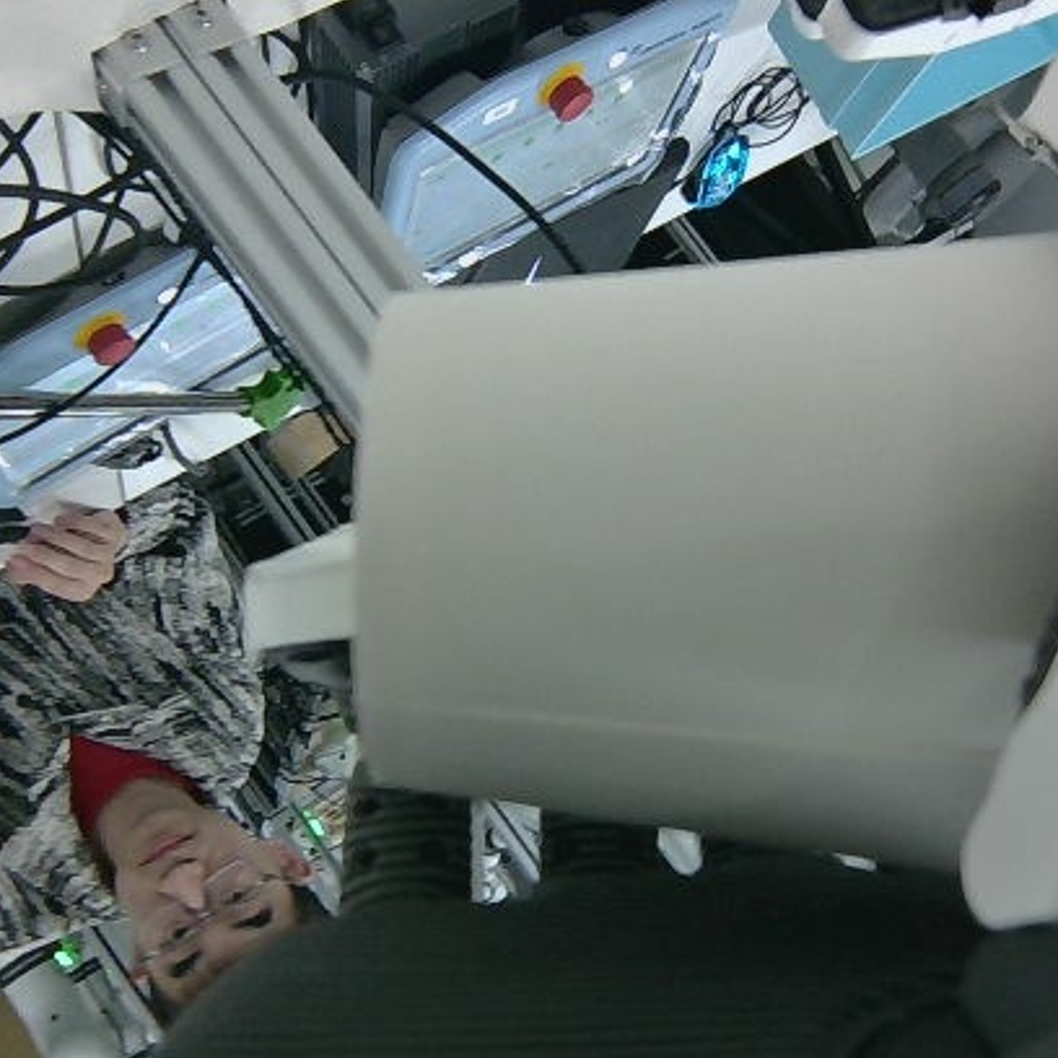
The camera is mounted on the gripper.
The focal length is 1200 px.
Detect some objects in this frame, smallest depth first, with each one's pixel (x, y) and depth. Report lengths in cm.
1. red emergency stop button: [569, 99]; 77.2 cm
2. red emergency stop button: [110, 343]; 78.3 cm

